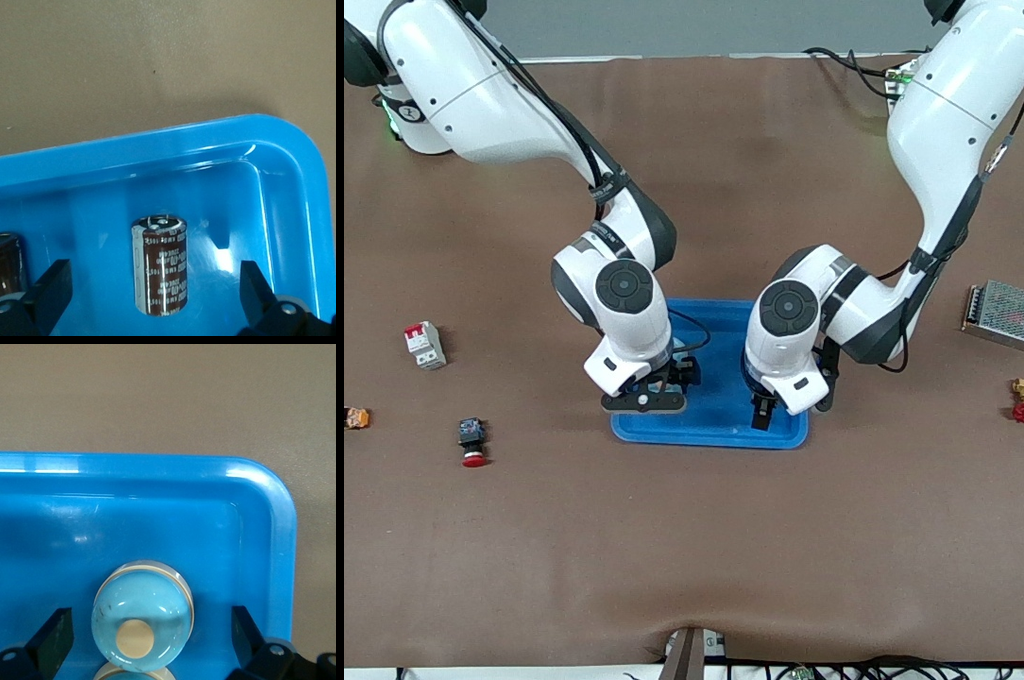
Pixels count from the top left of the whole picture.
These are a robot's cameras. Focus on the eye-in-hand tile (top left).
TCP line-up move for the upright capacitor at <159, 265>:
right by 3 millimetres, then up by 15 millimetres
